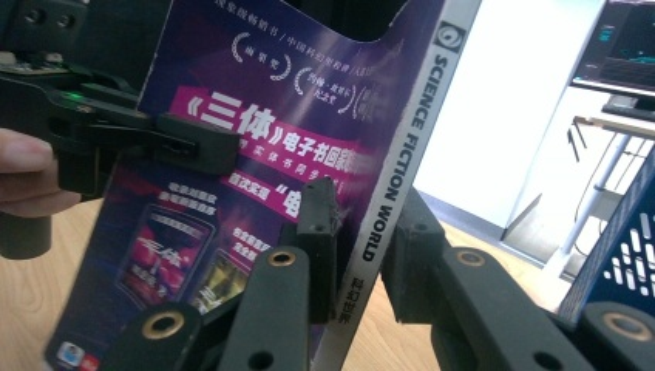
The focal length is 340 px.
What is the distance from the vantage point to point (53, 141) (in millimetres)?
143

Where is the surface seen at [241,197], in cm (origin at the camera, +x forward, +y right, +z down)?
(17.8, -4.5, 0.6)

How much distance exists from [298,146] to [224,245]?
66mm

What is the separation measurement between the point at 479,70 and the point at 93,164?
1782 millimetres

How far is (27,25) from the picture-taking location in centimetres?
17.0

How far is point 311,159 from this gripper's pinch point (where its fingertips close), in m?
0.067

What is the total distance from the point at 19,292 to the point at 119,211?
0.240 metres

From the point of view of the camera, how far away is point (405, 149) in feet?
0.235

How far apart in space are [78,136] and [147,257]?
0.071 meters

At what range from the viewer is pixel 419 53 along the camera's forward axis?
7.2 centimetres

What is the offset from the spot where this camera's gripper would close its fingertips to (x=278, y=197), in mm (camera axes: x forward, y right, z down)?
(64, -34, 0)

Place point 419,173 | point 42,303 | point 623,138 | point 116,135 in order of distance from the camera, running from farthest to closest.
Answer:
1. point 419,173
2. point 623,138
3. point 42,303
4. point 116,135

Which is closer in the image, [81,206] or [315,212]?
[315,212]

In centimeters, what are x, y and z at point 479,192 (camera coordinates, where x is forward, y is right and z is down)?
(174.6, 79.6, 3.9)

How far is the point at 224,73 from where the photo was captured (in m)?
0.174

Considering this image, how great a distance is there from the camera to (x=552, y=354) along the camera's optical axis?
4.6cm

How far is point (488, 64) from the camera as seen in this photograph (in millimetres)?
1589

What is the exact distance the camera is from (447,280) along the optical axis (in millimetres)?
66

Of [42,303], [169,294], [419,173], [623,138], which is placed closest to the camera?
[169,294]

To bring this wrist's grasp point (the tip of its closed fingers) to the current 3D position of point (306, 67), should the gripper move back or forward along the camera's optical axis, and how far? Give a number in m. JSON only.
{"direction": "forward", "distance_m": 0.060}

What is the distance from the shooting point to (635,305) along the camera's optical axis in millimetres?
351

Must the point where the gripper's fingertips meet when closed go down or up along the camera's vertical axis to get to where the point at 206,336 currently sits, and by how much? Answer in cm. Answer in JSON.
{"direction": "down", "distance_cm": 1.9}

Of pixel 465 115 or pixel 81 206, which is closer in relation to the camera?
pixel 81 206

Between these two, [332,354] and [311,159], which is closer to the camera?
[332,354]

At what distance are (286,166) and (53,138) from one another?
102 millimetres

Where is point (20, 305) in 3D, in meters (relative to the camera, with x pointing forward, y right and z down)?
(0.302, -0.276, 0.109)

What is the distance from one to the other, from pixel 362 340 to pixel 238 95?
0.255 metres
